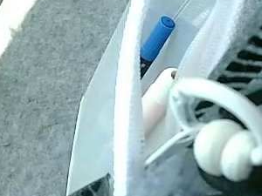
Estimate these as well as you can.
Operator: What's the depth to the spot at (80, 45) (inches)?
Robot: 14.7
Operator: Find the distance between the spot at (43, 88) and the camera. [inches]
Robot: 14.5
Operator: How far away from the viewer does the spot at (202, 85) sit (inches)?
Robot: 3.1
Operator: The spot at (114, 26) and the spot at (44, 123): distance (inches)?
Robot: 4.3
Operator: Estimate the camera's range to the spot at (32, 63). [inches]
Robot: 15.2
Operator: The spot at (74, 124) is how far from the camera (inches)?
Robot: 13.3
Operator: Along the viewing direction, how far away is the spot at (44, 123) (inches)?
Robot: 13.8
